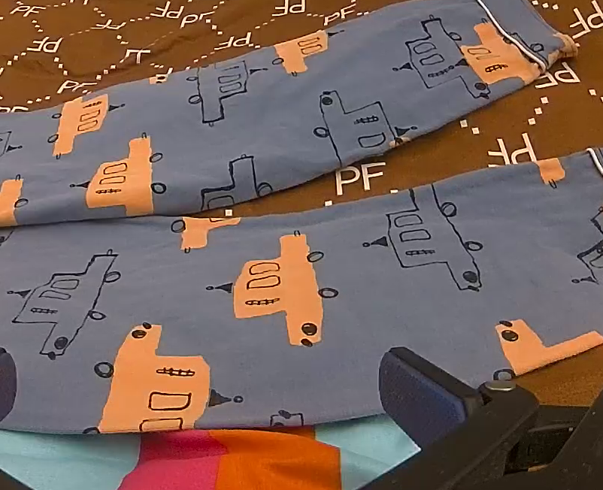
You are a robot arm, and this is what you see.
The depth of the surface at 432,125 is fourteen inches.
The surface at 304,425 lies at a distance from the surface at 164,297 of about four inches.
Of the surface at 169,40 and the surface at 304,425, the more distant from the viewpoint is the surface at 169,40.
